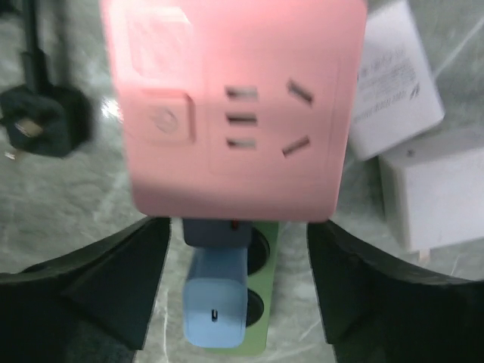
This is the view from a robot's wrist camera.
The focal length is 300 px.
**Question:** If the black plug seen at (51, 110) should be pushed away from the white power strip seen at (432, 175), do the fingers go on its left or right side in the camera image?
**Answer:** Right

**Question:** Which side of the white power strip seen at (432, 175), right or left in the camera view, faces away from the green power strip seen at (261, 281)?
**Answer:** Right

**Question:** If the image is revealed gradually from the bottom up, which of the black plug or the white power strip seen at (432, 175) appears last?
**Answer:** The black plug

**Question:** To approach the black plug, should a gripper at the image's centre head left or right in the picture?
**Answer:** Left

